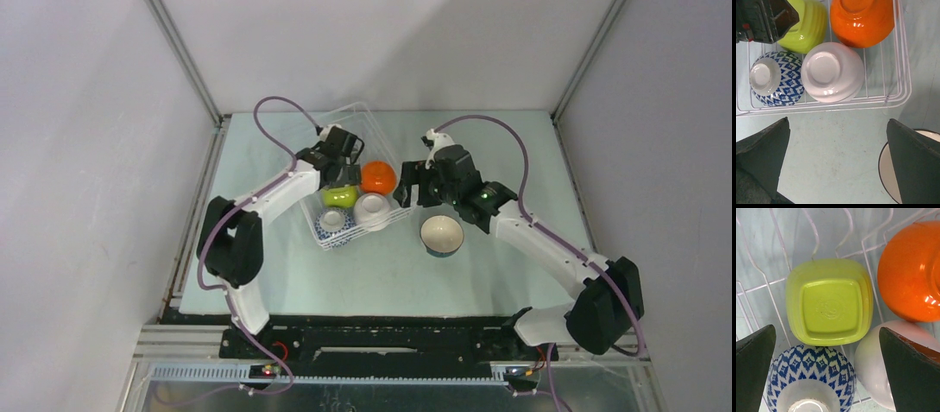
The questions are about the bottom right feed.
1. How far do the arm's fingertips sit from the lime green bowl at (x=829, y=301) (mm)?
36
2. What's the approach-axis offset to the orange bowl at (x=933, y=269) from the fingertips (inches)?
1.9
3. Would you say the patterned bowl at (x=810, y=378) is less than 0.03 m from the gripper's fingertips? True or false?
False
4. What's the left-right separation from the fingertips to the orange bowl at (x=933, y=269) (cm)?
right by 9.6
